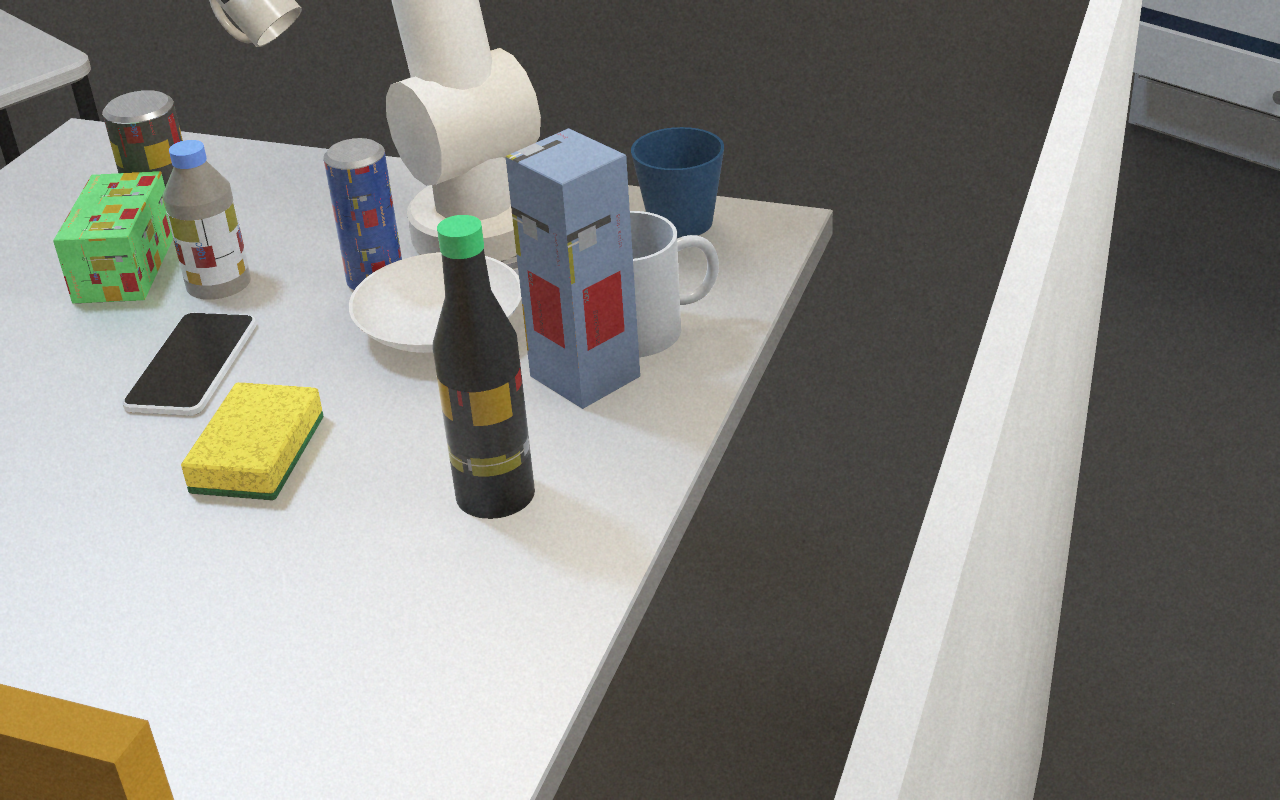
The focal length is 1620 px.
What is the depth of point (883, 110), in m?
3.27
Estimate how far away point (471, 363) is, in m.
1.12
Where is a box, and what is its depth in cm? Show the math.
Location: (575, 265)
Edges: (562, 131), (593, 402)
Apparent size = √((593 − 562)² + (402 − 131)²) = 273 px
Physical size ≈ 21.8 cm
Depth = focal length × physical size ÷ apparent size = 1620 × 21.8 ÷ 273 = 129.4 cm
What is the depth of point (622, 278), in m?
1.27
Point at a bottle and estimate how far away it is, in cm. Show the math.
Location: (480, 381)
Edges: (436, 372), (519, 360)
Apparent size = √((519 − 436)² + (372 − 360)²) = 84 px
Physical size ≈ 5.9 cm
Depth = focal length × physical size ÷ apparent size = 1620 × 5.9 ÷ 84 = 113.8 cm
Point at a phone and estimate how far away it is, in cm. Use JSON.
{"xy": [190, 364], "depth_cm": 137.5}
